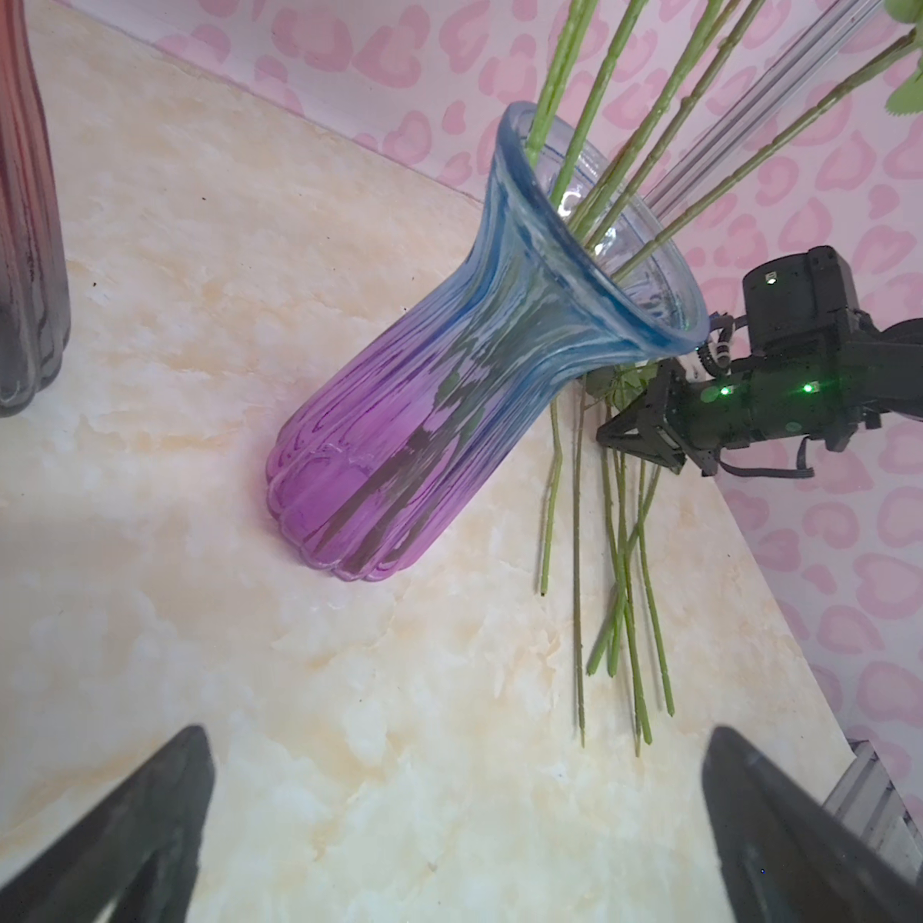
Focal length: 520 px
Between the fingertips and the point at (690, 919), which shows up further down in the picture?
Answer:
In the picture, the point at (690, 919) appears further down.
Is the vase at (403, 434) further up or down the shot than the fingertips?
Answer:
In the shot, the vase at (403, 434) appears further up.
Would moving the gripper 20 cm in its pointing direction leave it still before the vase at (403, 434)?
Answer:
No.
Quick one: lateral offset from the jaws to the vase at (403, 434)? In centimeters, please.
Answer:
From here, 2.0 cm to the left.
